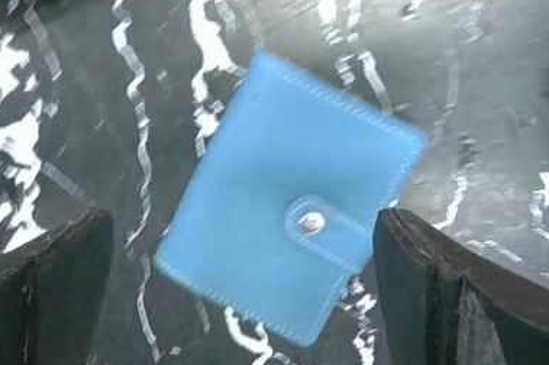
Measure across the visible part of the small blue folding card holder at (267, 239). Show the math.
Real span ≈ 10.2 cm
Edge pixels: (233, 309), (344, 94)
Span in the image = √((344 - 233)² + (309 - 94)²) = 242 px
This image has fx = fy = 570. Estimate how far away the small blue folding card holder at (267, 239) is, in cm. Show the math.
Distance = focal length × real span / span in the image = 570 × 10.2 / 242 = 24.0 cm
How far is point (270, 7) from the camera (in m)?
0.237
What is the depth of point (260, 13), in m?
0.238
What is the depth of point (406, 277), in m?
0.120
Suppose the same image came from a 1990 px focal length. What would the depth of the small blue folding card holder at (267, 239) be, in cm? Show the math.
Distance = focal length × real span / span in the image = 1990 × 10.2 / 242 = 83.9 cm
